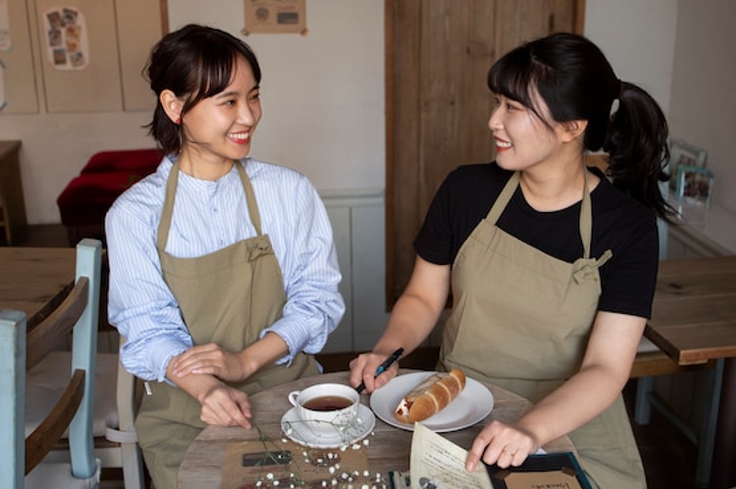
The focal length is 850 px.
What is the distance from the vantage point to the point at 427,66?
138 inches

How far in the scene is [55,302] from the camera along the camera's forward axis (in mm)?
2092

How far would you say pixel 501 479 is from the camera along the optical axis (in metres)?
1.29

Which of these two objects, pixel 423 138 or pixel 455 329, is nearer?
pixel 455 329

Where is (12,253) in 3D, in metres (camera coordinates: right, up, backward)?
(-1.00, -0.03, -2.42)

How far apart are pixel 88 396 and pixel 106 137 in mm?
4053

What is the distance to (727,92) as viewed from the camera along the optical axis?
2964mm

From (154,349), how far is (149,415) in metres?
0.19

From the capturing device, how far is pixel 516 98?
1652mm

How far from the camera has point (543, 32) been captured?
3.52 metres

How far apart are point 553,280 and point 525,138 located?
29 cm

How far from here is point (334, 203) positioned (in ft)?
11.7

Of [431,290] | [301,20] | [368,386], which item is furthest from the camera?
[301,20]

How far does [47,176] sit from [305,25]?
288 centimetres

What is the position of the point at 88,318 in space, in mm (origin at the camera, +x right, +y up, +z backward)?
(-565, -150, -1737)

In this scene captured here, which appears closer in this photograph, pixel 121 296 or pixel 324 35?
pixel 121 296

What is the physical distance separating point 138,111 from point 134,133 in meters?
0.14

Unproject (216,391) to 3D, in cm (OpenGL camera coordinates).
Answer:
(-27, -26, -152)

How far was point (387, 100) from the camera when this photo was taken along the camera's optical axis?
3.48m

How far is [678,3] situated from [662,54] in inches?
8.2

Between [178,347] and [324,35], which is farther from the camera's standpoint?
[324,35]

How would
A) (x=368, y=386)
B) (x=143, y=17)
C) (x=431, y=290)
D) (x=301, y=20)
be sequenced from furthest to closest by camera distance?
1. (x=143, y=17)
2. (x=301, y=20)
3. (x=431, y=290)
4. (x=368, y=386)

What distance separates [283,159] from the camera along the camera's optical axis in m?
3.52
